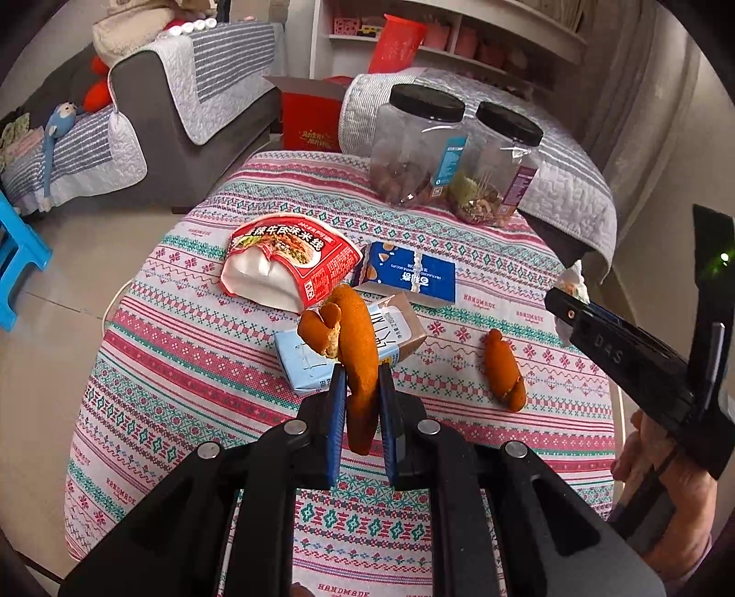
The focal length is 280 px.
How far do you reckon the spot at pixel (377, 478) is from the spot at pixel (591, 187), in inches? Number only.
22.0
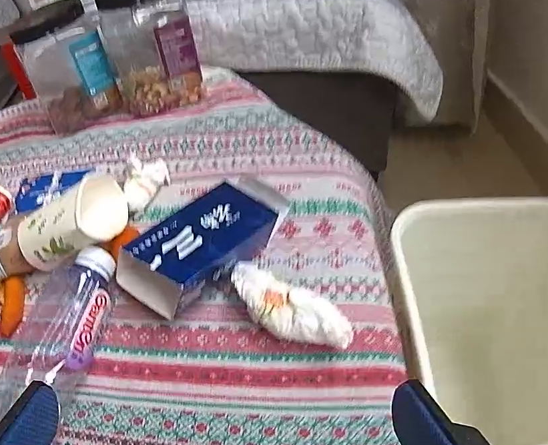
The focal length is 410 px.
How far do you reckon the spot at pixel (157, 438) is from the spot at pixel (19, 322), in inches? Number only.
6.4
